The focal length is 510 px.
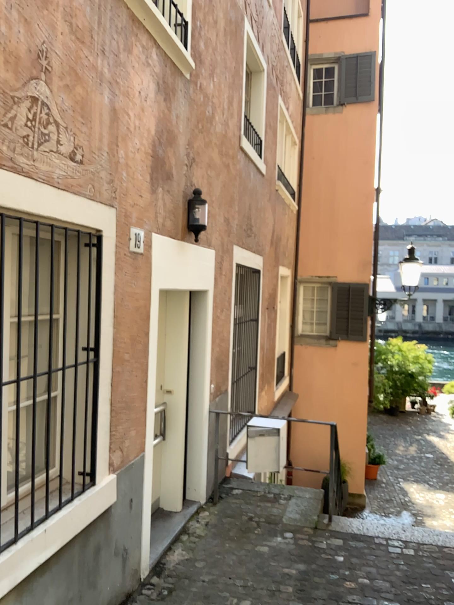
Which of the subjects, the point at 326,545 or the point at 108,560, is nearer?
the point at 108,560

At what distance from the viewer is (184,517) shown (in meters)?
4.50

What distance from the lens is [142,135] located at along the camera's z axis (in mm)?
3264

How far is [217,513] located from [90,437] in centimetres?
222

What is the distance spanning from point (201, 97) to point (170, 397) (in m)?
2.63

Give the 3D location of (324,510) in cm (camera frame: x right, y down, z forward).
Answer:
(90, 196, 476)

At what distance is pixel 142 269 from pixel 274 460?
7.26 feet

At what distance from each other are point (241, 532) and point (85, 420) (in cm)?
212

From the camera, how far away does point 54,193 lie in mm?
2381

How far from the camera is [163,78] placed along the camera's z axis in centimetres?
358

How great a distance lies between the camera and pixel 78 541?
8.84 feet

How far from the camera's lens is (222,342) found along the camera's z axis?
4.99 m

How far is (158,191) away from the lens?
11.6 feet

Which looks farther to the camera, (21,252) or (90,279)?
(90,279)

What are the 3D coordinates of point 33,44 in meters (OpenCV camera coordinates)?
(-0.84, -1.10, 2.19)

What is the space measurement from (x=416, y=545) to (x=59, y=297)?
344 centimetres

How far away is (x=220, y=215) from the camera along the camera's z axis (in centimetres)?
487

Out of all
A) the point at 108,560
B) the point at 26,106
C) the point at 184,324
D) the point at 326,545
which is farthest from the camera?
the point at 184,324

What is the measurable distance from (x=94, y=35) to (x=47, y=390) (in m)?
1.92

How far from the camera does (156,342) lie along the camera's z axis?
421cm

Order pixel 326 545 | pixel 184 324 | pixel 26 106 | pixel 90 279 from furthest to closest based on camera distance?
pixel 184 324 → pixel 326 545 → pixel 90 279 → pixel 26 106

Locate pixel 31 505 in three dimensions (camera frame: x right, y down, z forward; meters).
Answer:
(-0.94, 0.98, 2.42)

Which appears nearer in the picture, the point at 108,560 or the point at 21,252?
the point at 21,252
